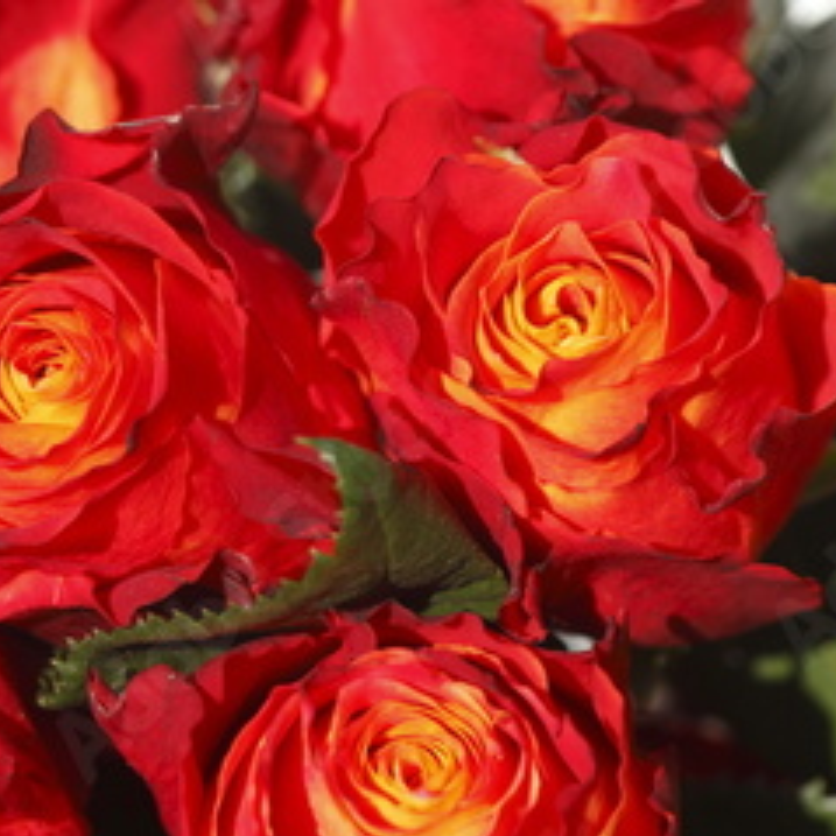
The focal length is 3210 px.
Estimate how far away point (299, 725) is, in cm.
33.3
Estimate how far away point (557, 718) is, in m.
0.33
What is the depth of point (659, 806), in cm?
32.5
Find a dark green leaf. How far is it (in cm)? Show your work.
Pixel: (341, 578)
Edge pixels: (43, 683), (459, 526)
Span in pixels = √((459 - 43)² + (683 - 526)²) = 445 px
True span ≈ 4.7 cm
Distance = focal length · true span / span in pixels = 3210 · 4.7 / 445 = 33.9 cm
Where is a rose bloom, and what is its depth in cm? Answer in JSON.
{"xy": [75, 383], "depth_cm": 33.9}
